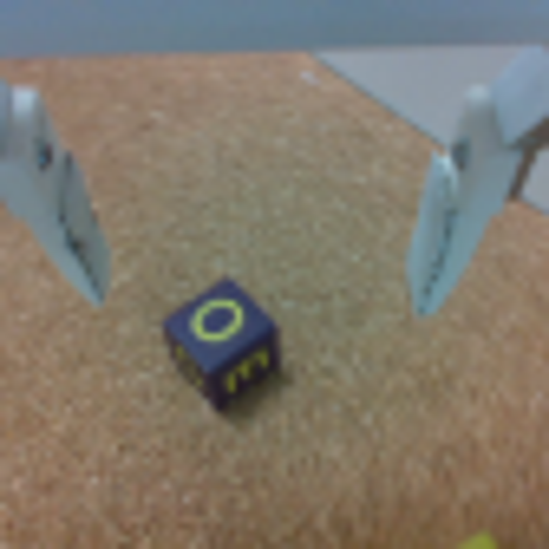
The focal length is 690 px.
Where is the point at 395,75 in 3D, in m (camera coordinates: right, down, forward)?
(0.069, -0.122, 0.420)

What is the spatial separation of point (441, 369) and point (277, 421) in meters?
0.07

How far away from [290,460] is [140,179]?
0.593 feet

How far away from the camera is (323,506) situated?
0.878 ft

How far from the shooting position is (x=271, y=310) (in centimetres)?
32.3

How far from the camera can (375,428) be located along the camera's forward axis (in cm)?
28.5

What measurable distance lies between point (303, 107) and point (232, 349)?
0.625 ft

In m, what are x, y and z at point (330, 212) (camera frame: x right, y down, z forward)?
(0.026, -0.033, 0.358)

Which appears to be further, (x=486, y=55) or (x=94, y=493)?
(x=486, y=55)

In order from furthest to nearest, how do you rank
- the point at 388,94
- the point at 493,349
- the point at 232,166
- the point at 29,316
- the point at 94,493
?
1. the point at 388,94
2. the point at 232,166
3. the point at 29,316
4. the point at 493,349
5. the point at 94,493

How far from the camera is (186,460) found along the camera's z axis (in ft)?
0.92

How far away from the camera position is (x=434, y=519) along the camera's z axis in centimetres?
26.3

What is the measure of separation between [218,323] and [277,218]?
0.09 meters

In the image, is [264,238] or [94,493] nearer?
[94,493]

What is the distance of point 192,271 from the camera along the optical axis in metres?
0.34

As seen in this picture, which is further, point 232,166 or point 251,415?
point 232,166

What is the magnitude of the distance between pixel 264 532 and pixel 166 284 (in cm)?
12.8

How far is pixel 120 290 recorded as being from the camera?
33.3 centimetres

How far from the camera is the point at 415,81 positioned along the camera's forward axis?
416 mm

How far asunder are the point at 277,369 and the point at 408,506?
0.08m

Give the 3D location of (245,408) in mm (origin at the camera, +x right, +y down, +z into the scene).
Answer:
(-15, 57, 294)

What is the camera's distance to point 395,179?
0.37m

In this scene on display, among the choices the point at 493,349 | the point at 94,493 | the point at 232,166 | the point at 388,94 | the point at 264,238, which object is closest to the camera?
the point at 94,493
